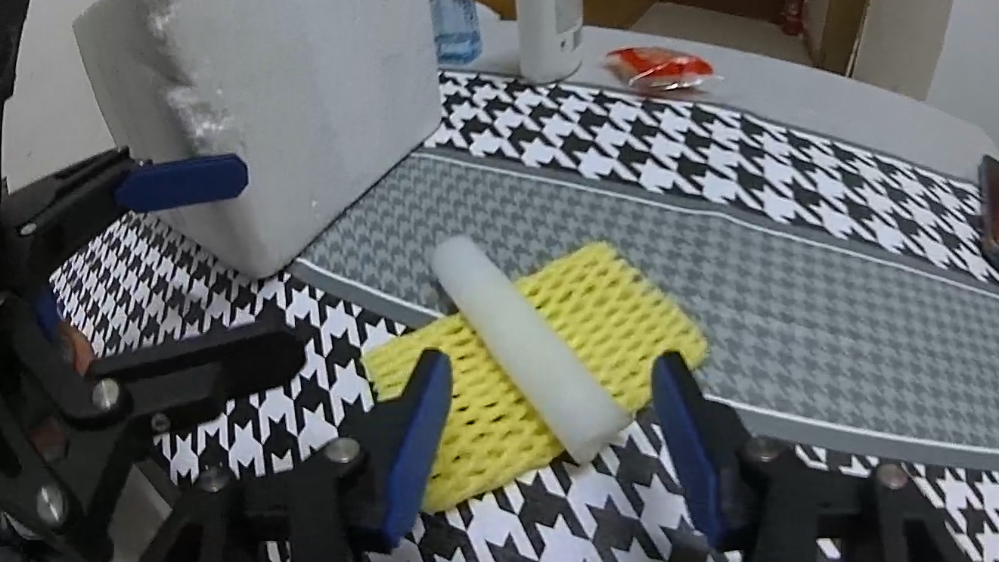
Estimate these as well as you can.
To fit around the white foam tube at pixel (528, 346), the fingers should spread 2.2 cm.
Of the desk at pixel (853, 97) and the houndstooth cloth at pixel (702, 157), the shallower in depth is the houndstooth cloth.
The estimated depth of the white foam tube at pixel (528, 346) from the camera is 15.2 cm.
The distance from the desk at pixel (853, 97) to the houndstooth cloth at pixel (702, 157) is 22.3 cm.
